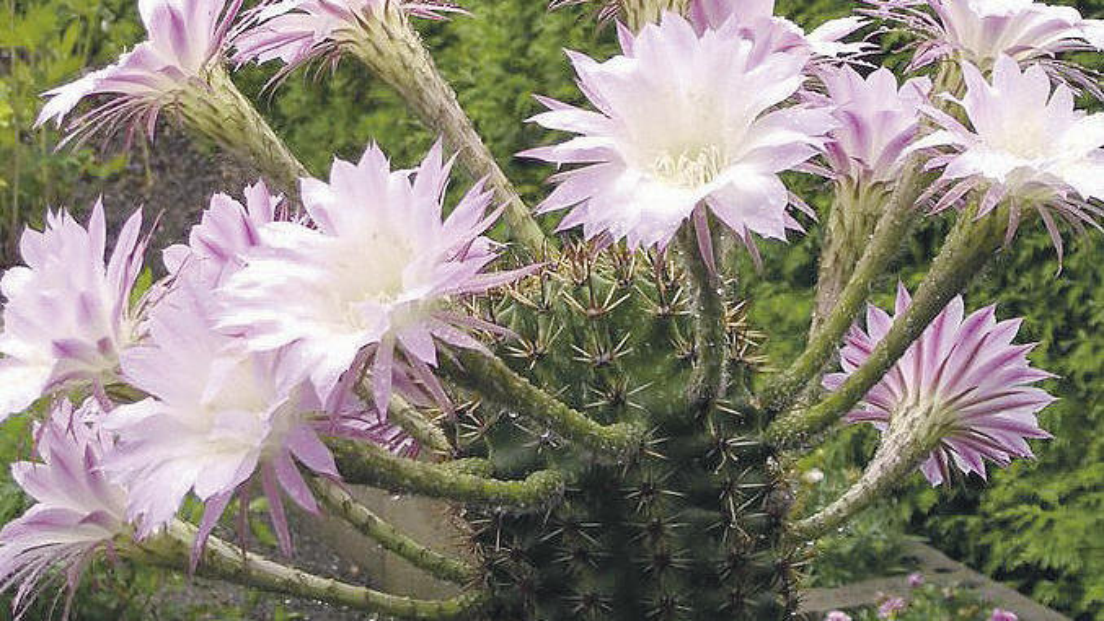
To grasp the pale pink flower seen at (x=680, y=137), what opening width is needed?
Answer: roughly 0.099 m
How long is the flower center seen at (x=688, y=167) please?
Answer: roughly 0.025 m
